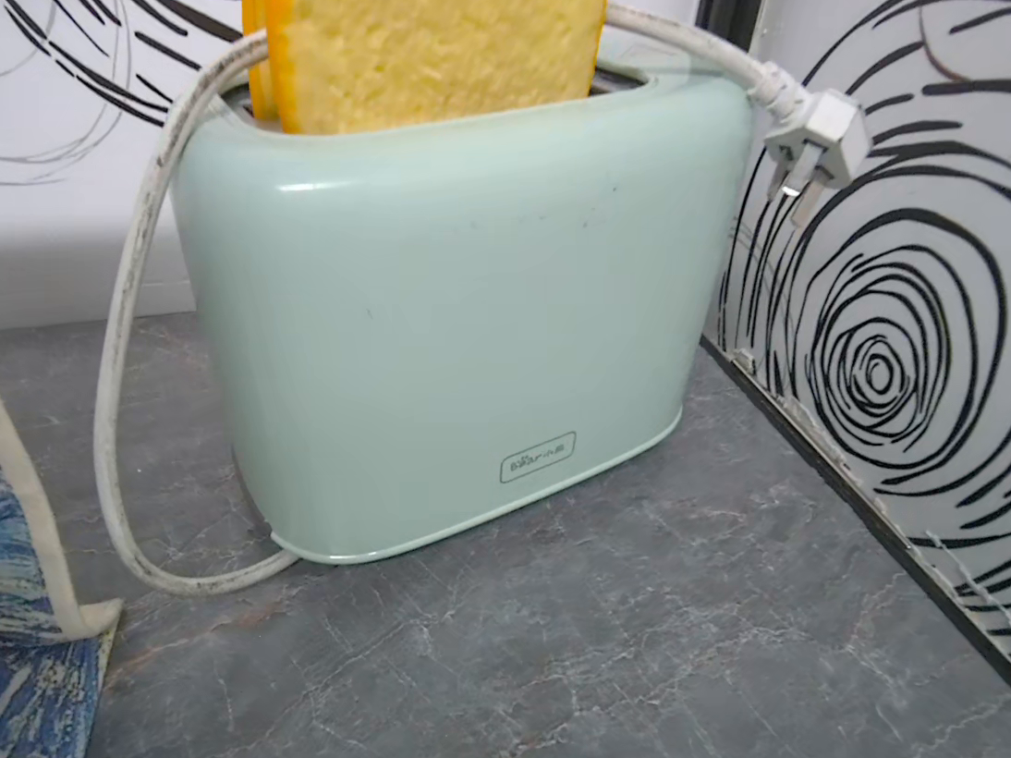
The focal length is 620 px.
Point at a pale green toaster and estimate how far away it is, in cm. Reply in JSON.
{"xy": [455, 283], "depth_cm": 20.2}
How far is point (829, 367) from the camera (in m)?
0.391
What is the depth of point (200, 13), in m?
0.392
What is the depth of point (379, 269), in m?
0.190
